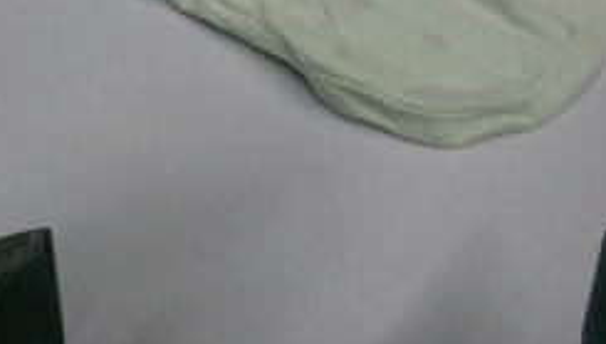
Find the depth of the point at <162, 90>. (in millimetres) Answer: 151
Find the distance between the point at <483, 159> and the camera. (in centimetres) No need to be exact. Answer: 16
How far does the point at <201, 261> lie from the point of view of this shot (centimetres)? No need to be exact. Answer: 12
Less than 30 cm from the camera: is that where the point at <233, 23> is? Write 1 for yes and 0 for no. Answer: 1
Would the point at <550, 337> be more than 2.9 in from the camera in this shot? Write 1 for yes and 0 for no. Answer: 1
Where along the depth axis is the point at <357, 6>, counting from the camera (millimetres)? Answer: 179
